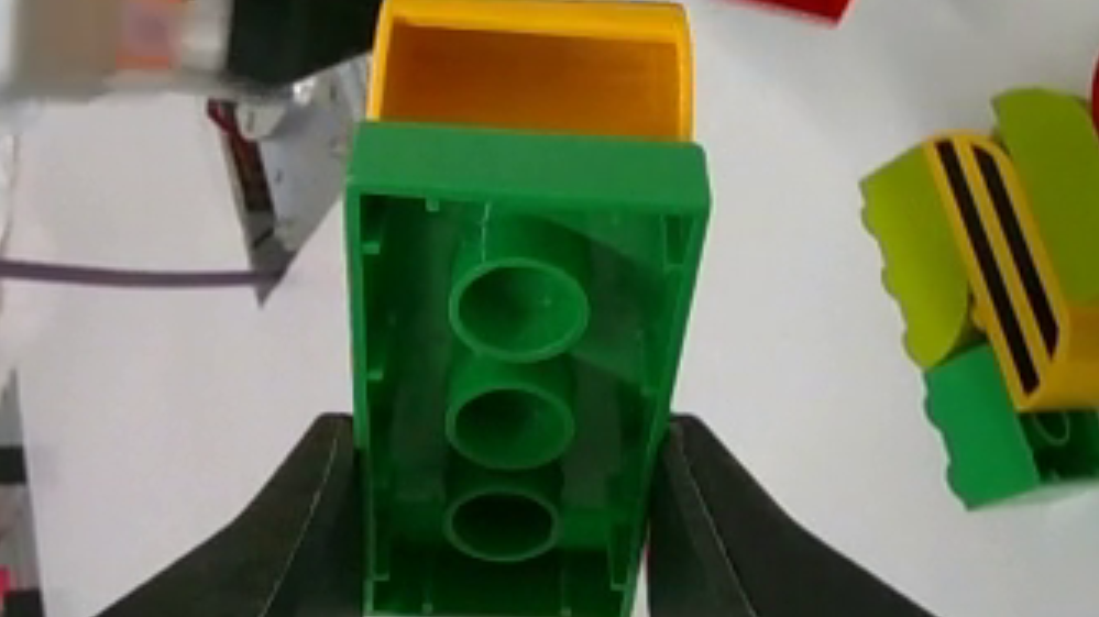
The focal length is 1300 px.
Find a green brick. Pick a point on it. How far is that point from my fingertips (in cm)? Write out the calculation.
Where the fingertips would meet: at (511, 446), depth: about 14.9 cm
Green brick: at (523, 265), depth: about 12.4 cm
Forward = object depth - fingertip depth = 12.4 - 14.9 = -2.5 cm
Right of the fingertips: about 0.2 cm
Down from the fingertips: about -2.1 cm
Distance = sqrt(forward^2 + right^2 + down^2) = sqrt((-2.5)^2 + 0.2^2 + (-2.1)^2) = 3.3 cm
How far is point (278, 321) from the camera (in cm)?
60.1
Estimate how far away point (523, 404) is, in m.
0.13
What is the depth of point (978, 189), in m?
0.28
